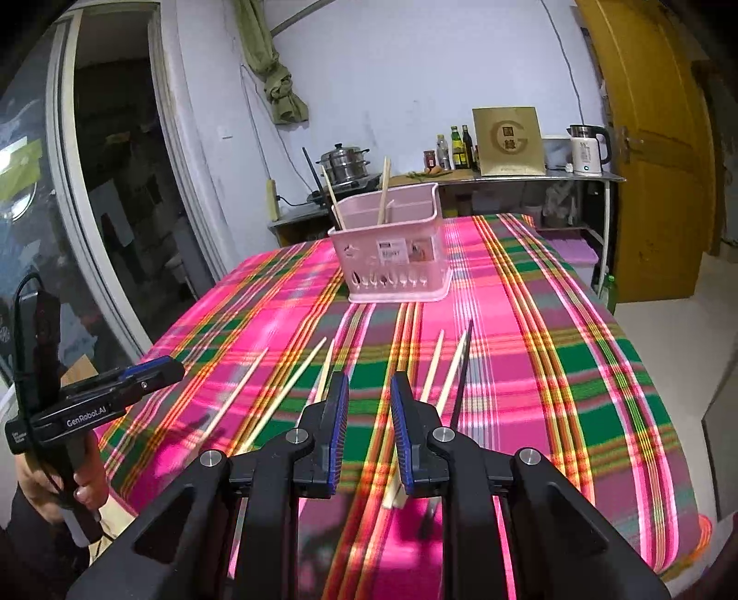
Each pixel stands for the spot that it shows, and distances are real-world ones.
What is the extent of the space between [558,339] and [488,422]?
12.5 centimetres

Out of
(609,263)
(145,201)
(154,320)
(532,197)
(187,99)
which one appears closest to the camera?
(187,99)

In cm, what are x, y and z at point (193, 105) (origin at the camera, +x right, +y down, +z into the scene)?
(-81.9, -96.3, 88.9)

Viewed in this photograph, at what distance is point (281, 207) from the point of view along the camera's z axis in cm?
152.2

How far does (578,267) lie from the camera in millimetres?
1076

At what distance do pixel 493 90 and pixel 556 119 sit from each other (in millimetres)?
393

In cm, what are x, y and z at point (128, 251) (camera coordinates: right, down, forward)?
(-265.3, -64.5, 228.1)

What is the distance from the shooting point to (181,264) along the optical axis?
2.14m

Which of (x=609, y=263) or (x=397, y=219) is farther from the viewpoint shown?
(x=609, y=263)

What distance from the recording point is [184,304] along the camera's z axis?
264.0cm

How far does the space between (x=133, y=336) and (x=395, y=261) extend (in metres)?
1.07

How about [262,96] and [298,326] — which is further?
[262,96]

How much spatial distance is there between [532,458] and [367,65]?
1.88 meters

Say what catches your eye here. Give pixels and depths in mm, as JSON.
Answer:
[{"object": "kettle", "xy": [586, 150], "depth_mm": 788}, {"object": "pink utensil holder", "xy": [392, 263], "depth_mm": 362}, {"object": "black chopstick", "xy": [464, 369], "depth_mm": 252}, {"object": "gold box", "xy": [512, 141], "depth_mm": 913}]

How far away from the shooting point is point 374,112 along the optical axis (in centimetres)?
138.6

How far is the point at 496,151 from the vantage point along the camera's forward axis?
0.97 m

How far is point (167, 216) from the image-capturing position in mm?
2379

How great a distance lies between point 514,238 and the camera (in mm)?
474
